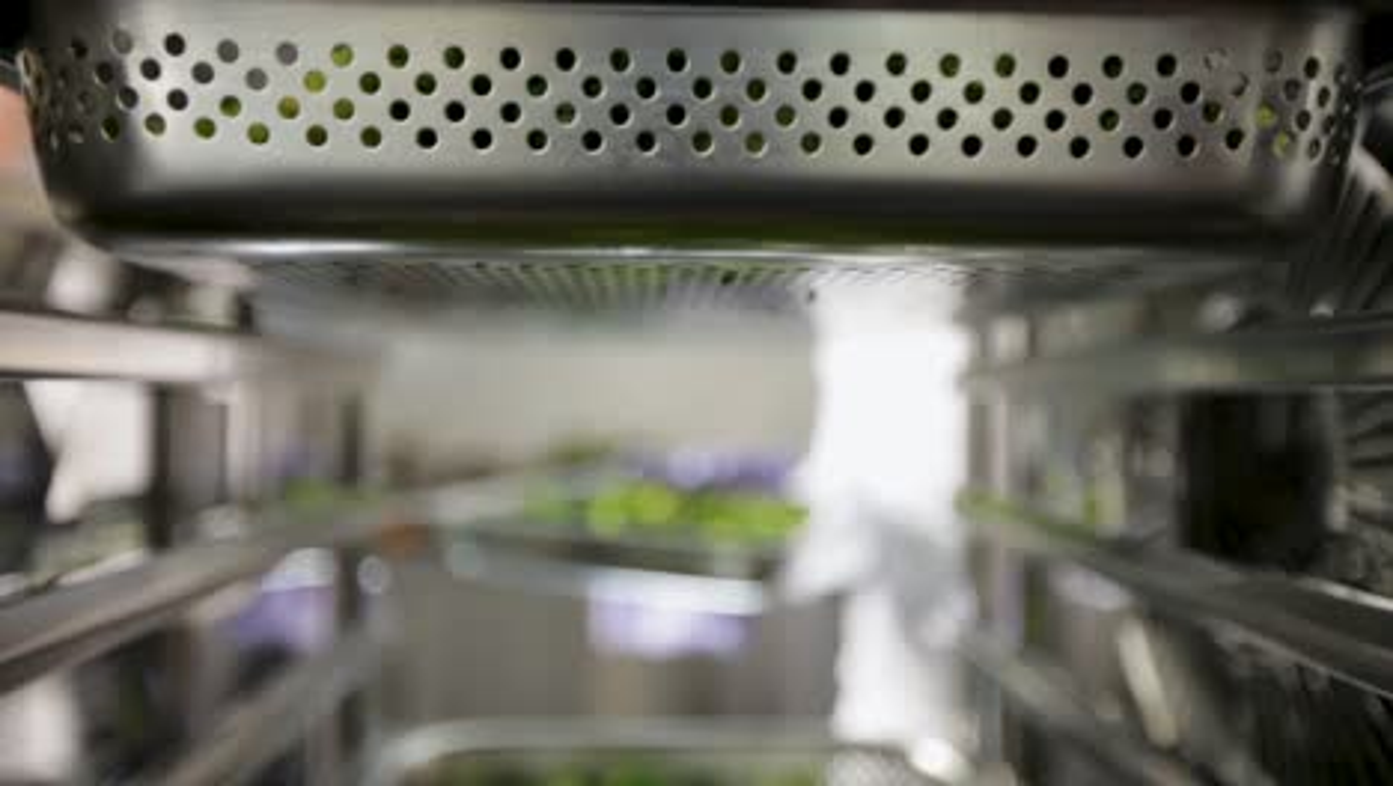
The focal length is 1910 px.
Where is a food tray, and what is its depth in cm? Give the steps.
Position in the image: (587, 558)
Opposite edges: (427, 513), (778, 590)
Apparent span = sqrt((778 - 427)^2 + (590 - 513)^2) = 359 px
Actual span ≈ 42.0 cm
Depth = focal length * actual span / apparent span = 1910 * 42.0 / 359 = 223.5 cm
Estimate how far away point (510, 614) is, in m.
2.24
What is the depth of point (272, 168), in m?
1.18
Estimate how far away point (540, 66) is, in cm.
117.4
